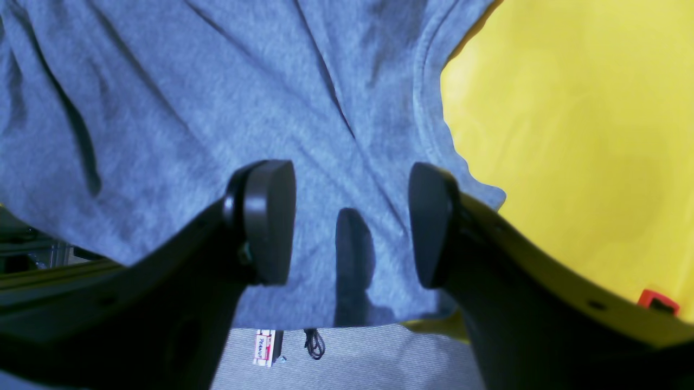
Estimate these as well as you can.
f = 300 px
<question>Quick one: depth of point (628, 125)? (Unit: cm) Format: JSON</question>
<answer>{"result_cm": 18.0}</answer>
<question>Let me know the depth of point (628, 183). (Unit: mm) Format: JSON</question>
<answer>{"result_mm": 180}</answer>
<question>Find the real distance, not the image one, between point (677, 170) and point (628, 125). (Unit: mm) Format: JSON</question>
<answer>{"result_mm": 39}</answer>
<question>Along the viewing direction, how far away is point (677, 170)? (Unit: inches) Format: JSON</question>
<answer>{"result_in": 6.9}</answer>
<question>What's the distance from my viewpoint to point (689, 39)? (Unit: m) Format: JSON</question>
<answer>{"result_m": 0.173}</answer>
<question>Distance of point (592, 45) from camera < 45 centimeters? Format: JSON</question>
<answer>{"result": true}</answer>
